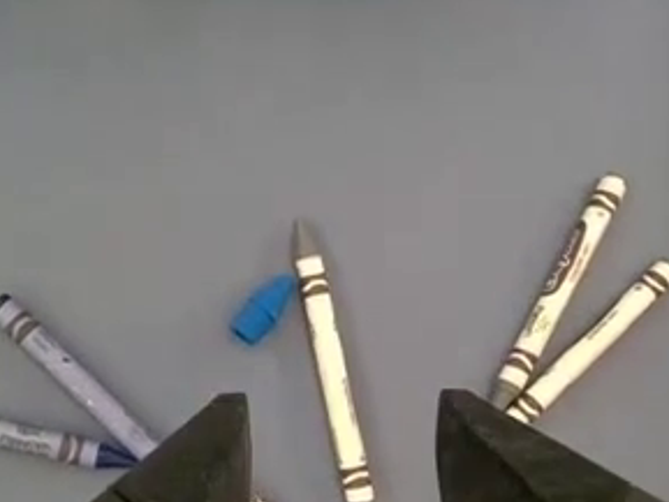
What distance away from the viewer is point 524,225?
0.26 metres

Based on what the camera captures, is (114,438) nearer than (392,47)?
Yes

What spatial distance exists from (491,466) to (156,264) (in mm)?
166

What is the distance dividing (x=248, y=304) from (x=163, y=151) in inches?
2.20

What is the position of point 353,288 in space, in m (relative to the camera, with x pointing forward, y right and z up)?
(0.243, 0.005, -0.012)

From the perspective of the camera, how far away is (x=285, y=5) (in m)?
0.25

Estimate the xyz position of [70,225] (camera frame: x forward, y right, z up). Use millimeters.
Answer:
(228, -82, 8)

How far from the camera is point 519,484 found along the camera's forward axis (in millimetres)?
77

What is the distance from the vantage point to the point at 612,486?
0.08 meters

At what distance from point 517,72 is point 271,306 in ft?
0.39

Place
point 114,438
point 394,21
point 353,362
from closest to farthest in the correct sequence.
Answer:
point 114,438 < point 353,362 < point 394,21

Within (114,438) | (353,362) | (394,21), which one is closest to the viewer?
(114,438)

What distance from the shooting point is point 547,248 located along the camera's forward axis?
0.848 ft

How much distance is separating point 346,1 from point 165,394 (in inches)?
5.58

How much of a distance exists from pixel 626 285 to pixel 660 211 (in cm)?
2.9

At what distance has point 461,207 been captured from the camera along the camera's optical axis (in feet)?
0.84

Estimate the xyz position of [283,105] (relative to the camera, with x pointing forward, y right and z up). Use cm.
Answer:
(24.8, -1.7, 4.7)

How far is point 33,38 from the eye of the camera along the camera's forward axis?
23.5cm

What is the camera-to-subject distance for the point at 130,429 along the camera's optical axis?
8.50 inches

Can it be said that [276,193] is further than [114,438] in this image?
Yes

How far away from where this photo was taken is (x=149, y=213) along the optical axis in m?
0.23
